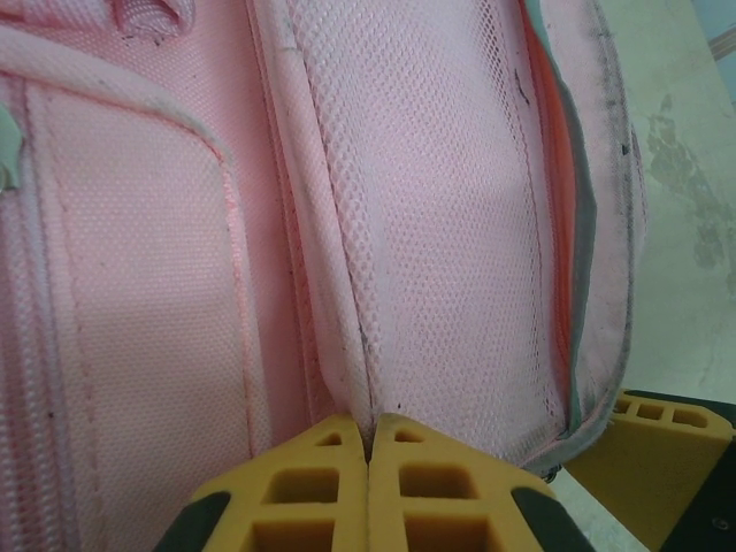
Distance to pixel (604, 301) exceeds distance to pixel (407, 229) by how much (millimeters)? 47 mm
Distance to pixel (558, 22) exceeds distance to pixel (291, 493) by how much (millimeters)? 77 mm
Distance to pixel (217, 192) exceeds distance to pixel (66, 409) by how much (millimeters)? 21 mm
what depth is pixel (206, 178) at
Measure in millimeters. 96 mm
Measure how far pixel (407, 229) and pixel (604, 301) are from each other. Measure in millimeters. 88 mm
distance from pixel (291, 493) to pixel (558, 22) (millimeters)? 163 mm
